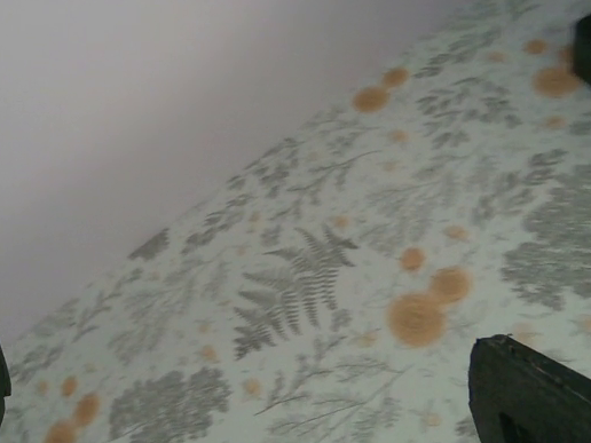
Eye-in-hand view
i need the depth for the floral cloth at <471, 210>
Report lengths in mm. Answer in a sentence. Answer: The camera sees the floral cloth at <471, 210> at a depth of 445 millimetres.
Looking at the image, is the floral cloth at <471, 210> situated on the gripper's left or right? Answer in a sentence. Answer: To center on the floral cloth at <471, 210>, the arm must translate right.
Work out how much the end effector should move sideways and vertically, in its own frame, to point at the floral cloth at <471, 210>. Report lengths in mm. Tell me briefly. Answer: It's 215 millimetres right and 135 millimetres down.
